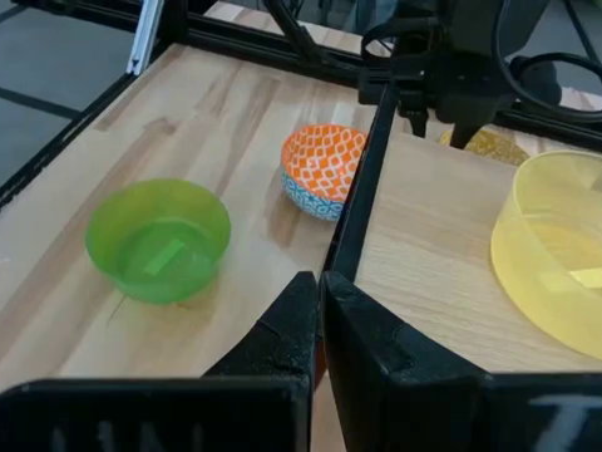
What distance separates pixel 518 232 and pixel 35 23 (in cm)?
296.1

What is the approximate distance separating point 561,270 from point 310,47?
0.529 meters

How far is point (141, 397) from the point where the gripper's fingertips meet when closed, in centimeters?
7.9

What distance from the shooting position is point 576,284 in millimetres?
180

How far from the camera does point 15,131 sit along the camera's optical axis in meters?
1.704

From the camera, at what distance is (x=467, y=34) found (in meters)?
0.291

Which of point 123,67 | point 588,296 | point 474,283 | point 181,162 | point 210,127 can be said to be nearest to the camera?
point 588,296

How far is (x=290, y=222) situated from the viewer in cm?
43.3

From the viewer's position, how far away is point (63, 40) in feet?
7.384

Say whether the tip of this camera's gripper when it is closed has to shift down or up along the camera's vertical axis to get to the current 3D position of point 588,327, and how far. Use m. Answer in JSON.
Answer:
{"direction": "down", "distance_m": 0.028}

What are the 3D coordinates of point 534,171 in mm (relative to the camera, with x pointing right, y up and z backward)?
(133, 31, -235)

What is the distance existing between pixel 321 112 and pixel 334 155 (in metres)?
0.134

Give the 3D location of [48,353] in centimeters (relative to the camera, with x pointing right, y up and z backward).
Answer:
(-19.4, -9.8, -30.5)

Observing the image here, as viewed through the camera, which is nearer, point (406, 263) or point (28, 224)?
point (406, 263)

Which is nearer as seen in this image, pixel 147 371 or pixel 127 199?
pixel 147 371

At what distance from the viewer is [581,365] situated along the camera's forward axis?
20.1 cm

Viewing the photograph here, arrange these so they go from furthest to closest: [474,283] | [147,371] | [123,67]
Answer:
[123,67]
[147,371]
[474,283]

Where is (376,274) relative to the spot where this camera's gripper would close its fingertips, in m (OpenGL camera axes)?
(0.033, -0.007, -0.108)

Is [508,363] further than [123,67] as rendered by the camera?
No

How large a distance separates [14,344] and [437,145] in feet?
1.164

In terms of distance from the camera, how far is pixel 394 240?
0.774 ft

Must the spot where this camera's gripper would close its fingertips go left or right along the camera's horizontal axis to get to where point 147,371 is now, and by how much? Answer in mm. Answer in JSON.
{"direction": "left", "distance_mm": 126}

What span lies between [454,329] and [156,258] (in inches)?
10.65

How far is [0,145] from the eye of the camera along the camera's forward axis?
1639 millimetres

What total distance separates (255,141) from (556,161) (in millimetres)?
350

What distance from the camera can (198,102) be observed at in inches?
21.69

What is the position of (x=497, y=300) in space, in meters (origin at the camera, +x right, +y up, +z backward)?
(0.104, -0.040, -0.219)
